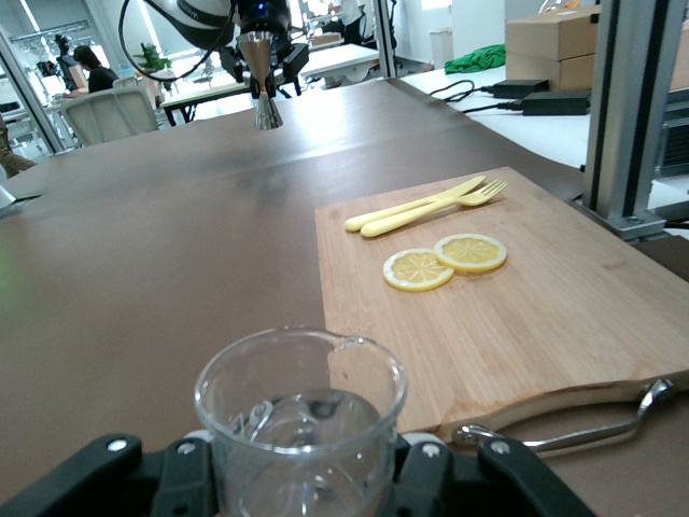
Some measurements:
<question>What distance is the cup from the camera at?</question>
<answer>14.2 centimeters, roughly.</answer>
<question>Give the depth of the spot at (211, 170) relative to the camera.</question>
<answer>Around 81.2 centimeters.</answer>
